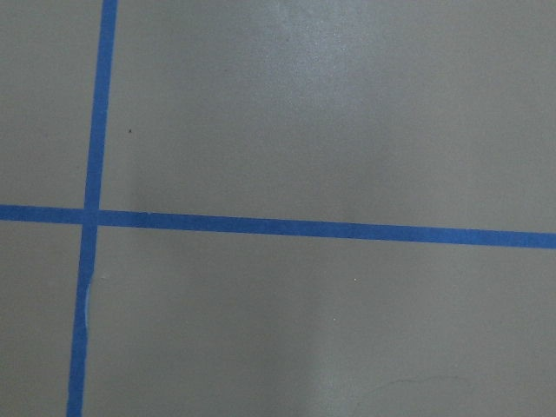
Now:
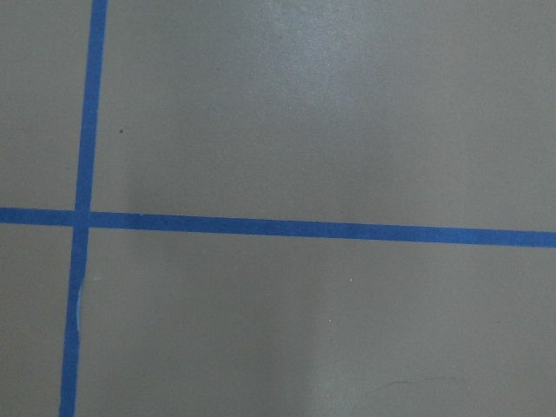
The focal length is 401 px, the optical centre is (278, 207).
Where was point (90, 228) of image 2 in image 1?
[99, 227]
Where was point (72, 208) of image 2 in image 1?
[81, 207]
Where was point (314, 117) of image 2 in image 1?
[319, 119]
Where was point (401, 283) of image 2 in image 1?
[405, 283]
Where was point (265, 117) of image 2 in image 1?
[271, 118]
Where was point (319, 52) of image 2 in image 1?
[325, 54]
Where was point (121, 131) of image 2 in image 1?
[130, 131]
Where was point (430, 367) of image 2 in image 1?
[433, 366]
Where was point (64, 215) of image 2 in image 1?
[74, 214]
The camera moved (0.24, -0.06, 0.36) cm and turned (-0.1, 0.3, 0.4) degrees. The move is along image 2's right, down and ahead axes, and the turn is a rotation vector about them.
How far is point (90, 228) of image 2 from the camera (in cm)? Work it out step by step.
In image 1: (99, 227)
Lens distortion: small
Corrected for the turn = (99, 227) rotated by (0.1, -0.3, -0.4) degrees = (97, 228)
Shift in x = 97 − 90 = 7 px, too small to triangulate
Depth ≈ 25.5 cm
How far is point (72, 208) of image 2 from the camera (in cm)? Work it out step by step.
In image 1: (81, 207)
Lens distortion: small
Corrected for the turn = (81, 207) rotated by (0.1, -0.3, -0.4) degrees = (78, 208)
Shift in x = 78 − 72 = 6 px, too small to triangulate
Depth ≈ 25.5 cm
